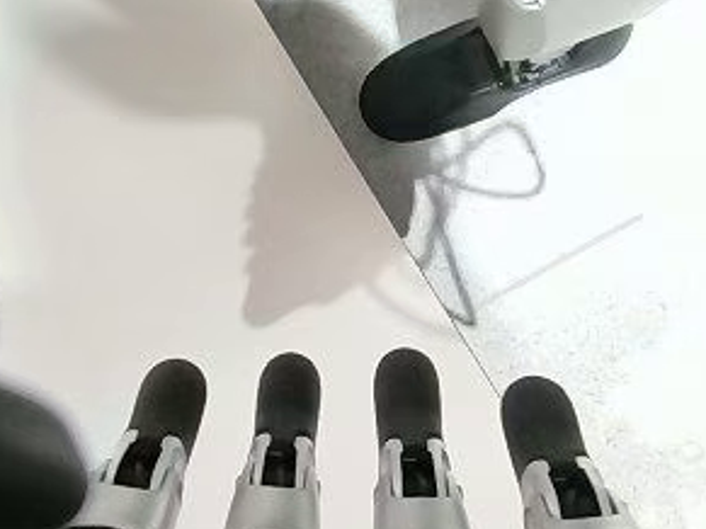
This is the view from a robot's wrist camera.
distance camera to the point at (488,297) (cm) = 52.9
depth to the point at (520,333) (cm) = 52.7
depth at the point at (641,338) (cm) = 50.7
